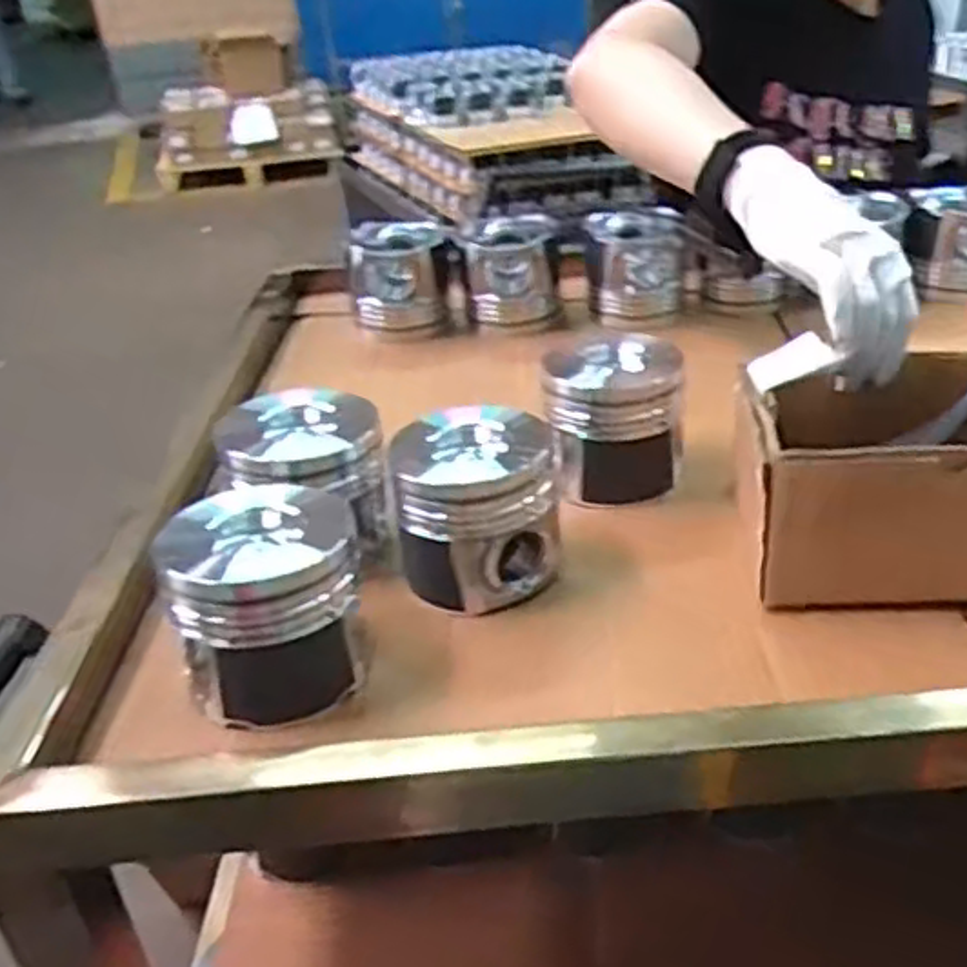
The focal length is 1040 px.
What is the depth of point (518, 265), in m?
0.961
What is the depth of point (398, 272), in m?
0.963
